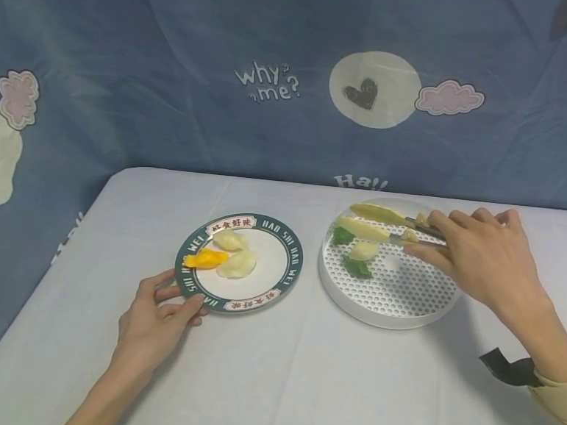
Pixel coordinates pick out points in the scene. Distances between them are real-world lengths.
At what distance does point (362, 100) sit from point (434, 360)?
1.340 ft

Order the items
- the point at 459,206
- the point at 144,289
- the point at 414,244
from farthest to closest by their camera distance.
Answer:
1. the point at 459,206
2. the point at 144,289
3. the point at 414,244

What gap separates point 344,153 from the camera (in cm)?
59.9

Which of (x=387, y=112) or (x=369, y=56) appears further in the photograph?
(x=387, y=112)

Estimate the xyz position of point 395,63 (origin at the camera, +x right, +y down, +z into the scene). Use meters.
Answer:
(0.138, -0.206, 0.430)

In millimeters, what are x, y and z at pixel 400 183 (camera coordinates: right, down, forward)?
(213, -59, 626)

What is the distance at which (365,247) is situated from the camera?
1.805ft

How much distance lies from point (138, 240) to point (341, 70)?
1.326 feet

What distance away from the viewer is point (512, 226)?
0.364 meters

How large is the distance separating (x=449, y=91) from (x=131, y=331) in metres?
0.505

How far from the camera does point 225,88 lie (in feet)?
1.781

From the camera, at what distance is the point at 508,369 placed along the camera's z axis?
0.361 m

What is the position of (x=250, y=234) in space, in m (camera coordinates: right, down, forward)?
(-0.049, 0.039, 0.578)

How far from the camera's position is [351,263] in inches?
20.45

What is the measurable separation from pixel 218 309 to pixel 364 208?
0.252 meters

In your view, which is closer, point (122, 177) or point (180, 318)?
point (180, 318)

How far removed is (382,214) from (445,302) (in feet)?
0.575

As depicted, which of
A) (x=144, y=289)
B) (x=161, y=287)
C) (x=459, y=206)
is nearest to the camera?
(x=144, y=289)

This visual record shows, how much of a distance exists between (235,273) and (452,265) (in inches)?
12.06

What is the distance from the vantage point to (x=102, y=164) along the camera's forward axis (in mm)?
658

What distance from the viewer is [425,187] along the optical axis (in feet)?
2.029

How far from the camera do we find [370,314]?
48.7 cm

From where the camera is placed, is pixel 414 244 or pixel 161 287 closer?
pixel 414 244
